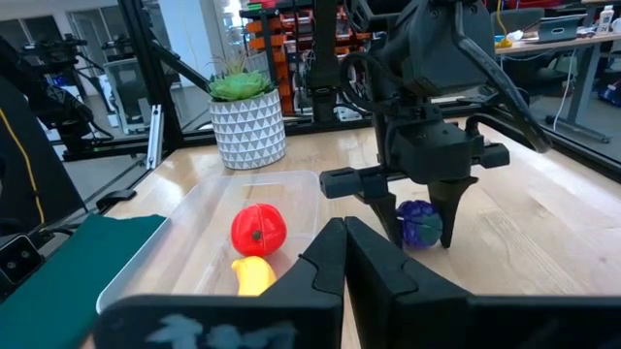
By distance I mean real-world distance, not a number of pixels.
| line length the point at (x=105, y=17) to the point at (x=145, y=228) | 4576 mm. |
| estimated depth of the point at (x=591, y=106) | 3093 mm. |
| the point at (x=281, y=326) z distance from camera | 35 mm. |
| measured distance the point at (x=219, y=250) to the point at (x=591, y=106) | 4040 mm. |
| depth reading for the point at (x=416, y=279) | 62 mm. |
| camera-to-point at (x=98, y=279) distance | 330 mm. |
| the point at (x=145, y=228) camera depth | 412 mm. |
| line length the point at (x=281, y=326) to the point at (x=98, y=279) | 381 mm. |
